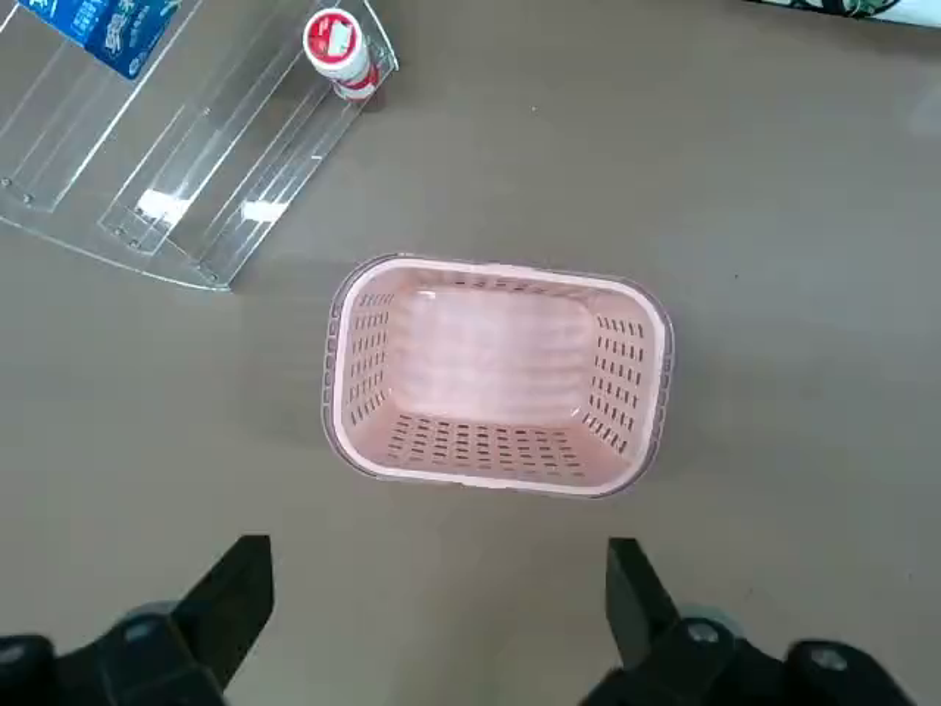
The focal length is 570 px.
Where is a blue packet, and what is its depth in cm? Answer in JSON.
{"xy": [119, 30], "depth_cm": 39.2}
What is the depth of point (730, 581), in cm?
71.4
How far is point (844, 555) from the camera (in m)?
0.71
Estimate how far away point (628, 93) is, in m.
0.64
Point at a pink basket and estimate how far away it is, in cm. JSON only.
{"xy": [485, 375], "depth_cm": 66.7}
